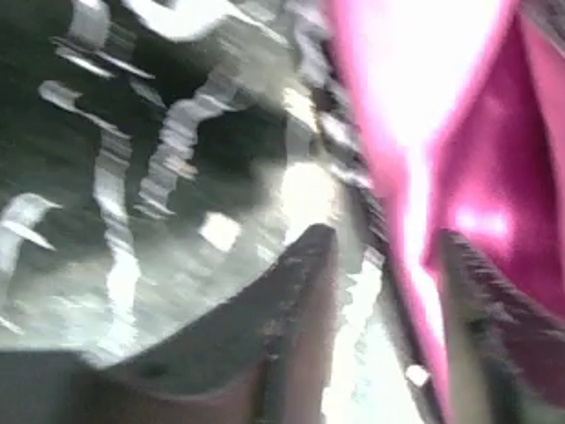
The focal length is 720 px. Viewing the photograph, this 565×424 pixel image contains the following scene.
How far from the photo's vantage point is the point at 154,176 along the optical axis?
0.14m

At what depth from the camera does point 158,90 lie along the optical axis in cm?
13.5

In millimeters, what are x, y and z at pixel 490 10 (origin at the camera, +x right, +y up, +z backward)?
(43, 42, -141)

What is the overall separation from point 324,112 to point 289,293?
5.8cm

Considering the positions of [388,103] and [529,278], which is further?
[529,278]

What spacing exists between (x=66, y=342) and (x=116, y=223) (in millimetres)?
27

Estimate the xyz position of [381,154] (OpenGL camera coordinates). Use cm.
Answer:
(2.2, 1.3, -15.6)

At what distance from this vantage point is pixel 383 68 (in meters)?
0.14

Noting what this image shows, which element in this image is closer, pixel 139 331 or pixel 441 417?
pixel 139 331

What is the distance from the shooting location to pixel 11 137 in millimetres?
127

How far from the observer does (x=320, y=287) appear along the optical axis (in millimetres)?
115

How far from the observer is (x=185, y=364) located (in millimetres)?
81

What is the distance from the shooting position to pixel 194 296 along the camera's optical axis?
161 mm

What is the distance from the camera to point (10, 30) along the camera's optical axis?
0.390 ft

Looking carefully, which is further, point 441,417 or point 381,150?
point 441,417

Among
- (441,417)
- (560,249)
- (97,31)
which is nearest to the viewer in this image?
(97,31)

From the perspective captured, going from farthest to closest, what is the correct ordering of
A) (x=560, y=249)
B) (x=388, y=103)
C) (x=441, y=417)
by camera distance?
(x=441, y=417) → (x=560, y=249) → (x=388, y=103)

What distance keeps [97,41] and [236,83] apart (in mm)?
28

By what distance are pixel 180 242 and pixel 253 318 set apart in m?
0.06

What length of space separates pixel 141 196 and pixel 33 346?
0.117 feet

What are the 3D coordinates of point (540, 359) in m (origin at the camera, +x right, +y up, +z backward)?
(0.029, -0.017, -0.080)

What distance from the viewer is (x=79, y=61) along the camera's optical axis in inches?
4.97

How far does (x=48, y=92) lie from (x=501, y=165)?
103mm
